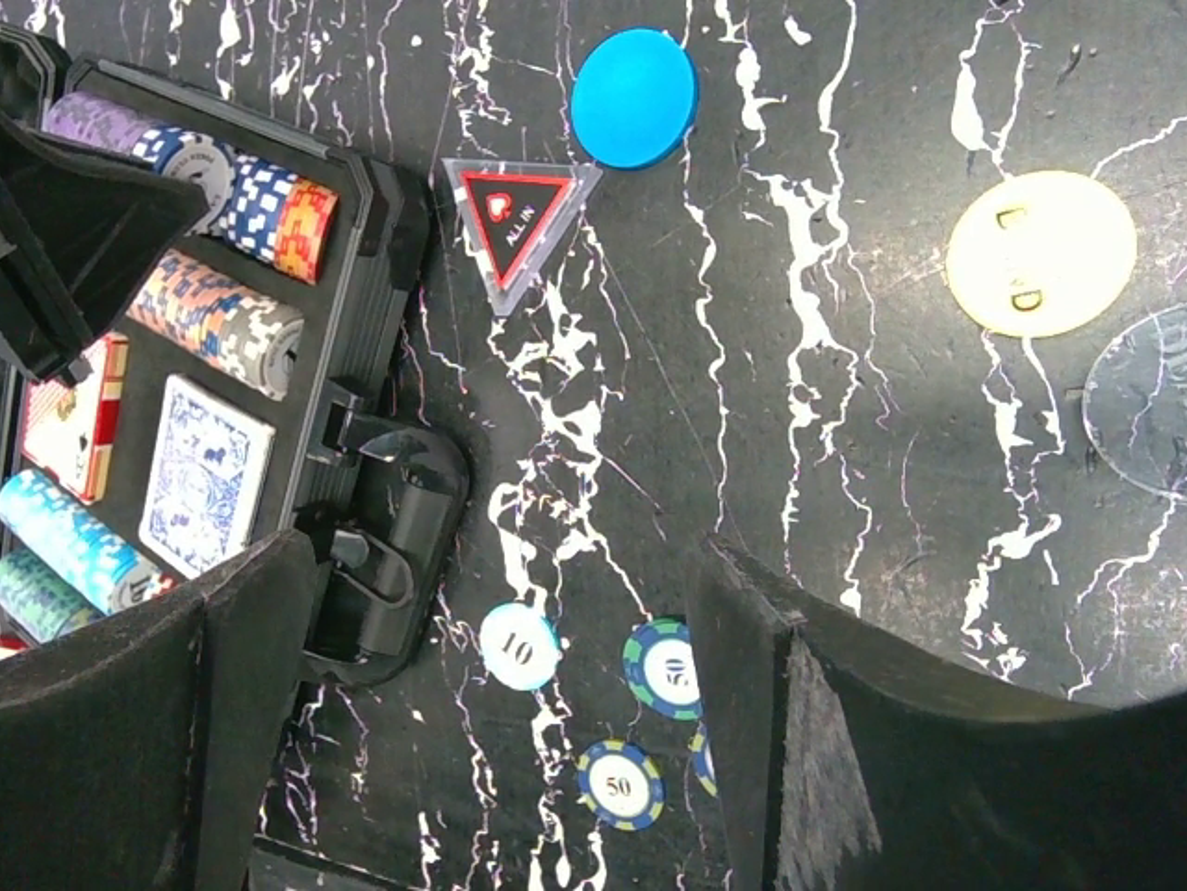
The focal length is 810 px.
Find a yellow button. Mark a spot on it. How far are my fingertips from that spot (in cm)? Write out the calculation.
Where the fingertips would meet: at (493, 549), depth ≈ 14.9 cm
Yellow button: at (1041, 253), depth ≈ 24.5 cm
Ahead = object depth − fingertip depth = 24.5 − 14.9 = 9.6 cm
Right of the fingertips ≈ 16.3 cm
Down from the fingertips ≈ -7.9 cm
Distance = √(ahead² + right² + down²) = √(9.6² + 16.3² + (-7.9)²) = 20.5 cm
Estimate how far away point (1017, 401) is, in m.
0.258
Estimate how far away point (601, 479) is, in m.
0.334
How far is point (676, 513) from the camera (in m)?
0.320
